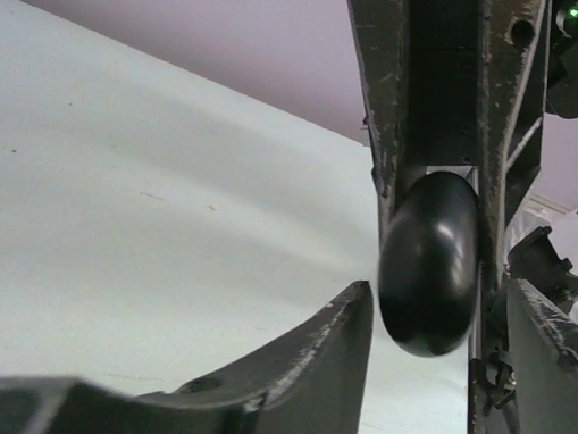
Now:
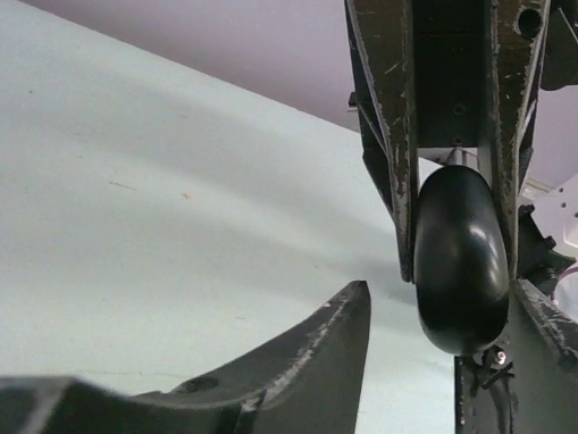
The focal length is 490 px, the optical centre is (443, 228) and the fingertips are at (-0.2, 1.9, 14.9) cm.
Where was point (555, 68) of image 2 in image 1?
[575, 97]
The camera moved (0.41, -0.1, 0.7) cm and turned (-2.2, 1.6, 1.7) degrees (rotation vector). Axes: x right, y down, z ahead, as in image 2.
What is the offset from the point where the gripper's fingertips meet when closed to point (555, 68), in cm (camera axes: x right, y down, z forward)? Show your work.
In image 1: (575, 97)
Lens distortion: small
Without the rotation = (575, 97) rotated by (2.2, -1.6, -1.7) degrees = (558, 74)
Shift in y = 74 − 68 = 6 px, too small to triangulate
Estimated depth ≈ 28.0 cm
Right of the camera = (x − centre x) × depth / focal length = (555 − 443) × 28.0 / 490 = 6.4 cm
Down from the camera = (y − centre y) × depth / focal length = (68 − 228) × 28.0 / 490 = -9.1 cm
Offset = (right, down, depth) − fingertips = (6.4, -9.1, 28.0) − (-0.2, 1.9, 14.9) = (6.6, -11.0, 13.1) cm
Between the fingers? no
